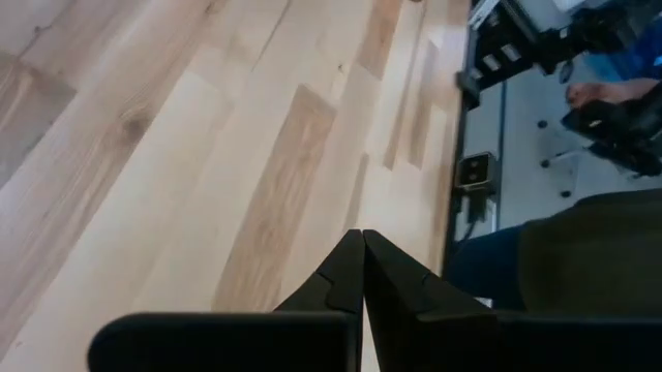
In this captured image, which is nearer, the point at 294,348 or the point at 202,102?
the point at 294,348

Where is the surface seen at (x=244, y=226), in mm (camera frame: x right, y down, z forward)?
(-70, 29, 263)

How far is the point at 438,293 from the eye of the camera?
0.064 m

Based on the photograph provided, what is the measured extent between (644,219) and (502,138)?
7.264 feet

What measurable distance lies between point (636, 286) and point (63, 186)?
558mm

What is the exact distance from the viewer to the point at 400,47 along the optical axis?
43.9 centimetres

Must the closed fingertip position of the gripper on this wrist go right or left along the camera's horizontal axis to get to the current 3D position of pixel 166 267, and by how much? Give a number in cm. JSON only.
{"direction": "left", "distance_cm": 12.3}

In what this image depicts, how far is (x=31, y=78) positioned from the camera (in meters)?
0.202

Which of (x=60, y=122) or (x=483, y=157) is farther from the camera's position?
(x=483, y=157)

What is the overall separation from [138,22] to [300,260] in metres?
0.223

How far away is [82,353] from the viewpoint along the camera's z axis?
19.0 cm

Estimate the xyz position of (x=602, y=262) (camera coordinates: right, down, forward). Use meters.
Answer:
(0.345, 0.094, 0.423)

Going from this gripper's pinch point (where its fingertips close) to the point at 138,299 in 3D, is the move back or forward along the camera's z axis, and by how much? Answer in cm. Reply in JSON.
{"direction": "forward", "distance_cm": 10.2}

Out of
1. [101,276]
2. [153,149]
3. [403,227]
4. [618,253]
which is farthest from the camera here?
[618,253]

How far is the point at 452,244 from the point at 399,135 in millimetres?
146

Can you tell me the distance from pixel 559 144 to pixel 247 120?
3.543 metres

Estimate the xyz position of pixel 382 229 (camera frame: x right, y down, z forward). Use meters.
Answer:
(0.051, 0.042, 0.348)

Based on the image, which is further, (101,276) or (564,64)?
(564,64)

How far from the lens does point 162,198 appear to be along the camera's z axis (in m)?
0.232

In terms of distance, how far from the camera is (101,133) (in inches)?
8.58

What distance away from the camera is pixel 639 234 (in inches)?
16.34

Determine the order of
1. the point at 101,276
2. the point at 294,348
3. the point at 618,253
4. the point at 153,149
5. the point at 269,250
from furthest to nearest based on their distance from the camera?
the point at 618,253 → the point at 269,250 → the point at 153,149 → the point at 101,276 → the point at 294,348

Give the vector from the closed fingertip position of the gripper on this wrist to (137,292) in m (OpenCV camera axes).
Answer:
(-0.136, 0.047, 0.103)

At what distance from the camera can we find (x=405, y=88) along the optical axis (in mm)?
424

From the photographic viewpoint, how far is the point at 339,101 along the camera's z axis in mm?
352

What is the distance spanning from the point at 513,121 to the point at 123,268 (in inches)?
114.83

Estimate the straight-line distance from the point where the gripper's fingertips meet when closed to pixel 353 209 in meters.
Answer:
0.222
